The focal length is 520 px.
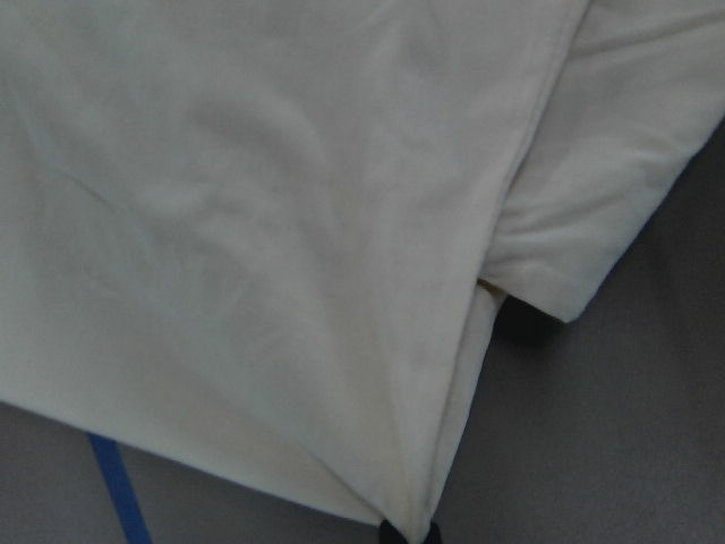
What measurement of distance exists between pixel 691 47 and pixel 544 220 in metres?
0.069

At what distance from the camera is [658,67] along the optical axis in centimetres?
16.4

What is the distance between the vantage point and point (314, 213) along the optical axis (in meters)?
0.178

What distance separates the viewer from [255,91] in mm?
175

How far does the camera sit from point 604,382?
0.176 meters

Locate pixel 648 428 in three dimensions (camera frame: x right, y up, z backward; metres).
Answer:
(0.096, -0.054, -0.176)

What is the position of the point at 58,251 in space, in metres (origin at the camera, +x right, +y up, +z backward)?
(-0.111, 0.007, -0.190)

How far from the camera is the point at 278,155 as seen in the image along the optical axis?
0.177 m

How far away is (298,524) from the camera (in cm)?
19.1

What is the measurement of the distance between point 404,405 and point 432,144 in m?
0.084

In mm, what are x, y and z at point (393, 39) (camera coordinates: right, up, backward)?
(10, 75, -169)

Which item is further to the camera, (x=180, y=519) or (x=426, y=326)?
(x=180, y=519)

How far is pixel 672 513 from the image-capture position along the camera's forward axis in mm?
178

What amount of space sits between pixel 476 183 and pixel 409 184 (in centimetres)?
2.2

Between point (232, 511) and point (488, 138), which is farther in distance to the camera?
point (232, 511)

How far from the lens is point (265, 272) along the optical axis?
0.177 metres

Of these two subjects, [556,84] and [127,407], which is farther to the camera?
[127,407]

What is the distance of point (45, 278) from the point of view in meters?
0.192

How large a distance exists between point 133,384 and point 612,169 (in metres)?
0.181

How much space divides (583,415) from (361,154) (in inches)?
4.56

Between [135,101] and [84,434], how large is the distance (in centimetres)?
12.5
